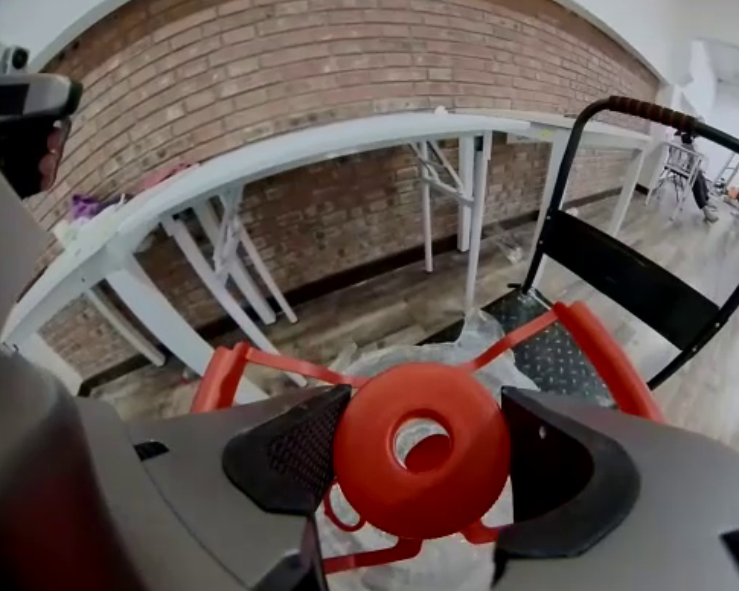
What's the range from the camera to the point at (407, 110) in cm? Somewhere near 73.7 centimetres.
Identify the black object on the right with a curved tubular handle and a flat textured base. It is a platform cart.
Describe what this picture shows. A gripper holds a round red object with a hole in its center, in a room with white tables along a brick wall and a black platform cart on a wood-look floor.
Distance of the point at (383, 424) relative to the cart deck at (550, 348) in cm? They're about 71.0 centimetres apart.
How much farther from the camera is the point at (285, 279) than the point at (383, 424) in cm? Approximately 101.8 centimetres.
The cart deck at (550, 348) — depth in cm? Maybe 53.7 centimetres.
